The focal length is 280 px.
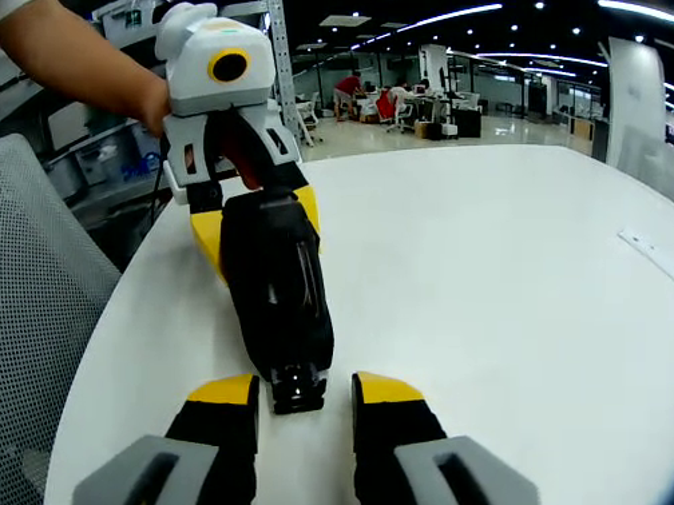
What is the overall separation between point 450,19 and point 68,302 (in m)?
6.758

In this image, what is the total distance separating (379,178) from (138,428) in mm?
409

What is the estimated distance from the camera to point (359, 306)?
189 mm

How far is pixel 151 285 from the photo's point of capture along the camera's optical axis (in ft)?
0.719

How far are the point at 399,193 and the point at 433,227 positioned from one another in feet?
0.330

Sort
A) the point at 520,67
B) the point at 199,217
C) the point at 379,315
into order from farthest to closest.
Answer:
the point at 520,67, the point at 379,315, the point at 199,217

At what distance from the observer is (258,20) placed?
2.499 feet

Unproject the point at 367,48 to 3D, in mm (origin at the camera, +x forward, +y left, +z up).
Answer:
(5154, -809, 4565)

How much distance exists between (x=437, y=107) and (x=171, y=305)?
16.953 feet

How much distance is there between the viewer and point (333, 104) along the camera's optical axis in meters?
5.658

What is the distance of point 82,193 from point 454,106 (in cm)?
540.2

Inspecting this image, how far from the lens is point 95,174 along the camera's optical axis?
93.4cm

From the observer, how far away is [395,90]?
14.917 feet

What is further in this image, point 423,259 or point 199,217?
point 423,259

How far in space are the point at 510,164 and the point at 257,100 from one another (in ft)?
1.637

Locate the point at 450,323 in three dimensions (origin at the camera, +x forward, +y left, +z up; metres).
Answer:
(0.168, -0.073, -0.046)

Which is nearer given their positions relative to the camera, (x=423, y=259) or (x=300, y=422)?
(x=300, y=422)

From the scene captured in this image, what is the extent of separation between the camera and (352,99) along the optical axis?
5.303 meters

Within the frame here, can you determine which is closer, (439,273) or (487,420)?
(487,420)

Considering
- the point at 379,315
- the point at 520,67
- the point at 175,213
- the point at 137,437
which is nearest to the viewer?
the point at 137,437

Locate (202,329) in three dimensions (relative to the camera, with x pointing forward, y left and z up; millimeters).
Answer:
(174, 91, -54)

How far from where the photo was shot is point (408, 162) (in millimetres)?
485

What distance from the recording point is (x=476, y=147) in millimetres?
590
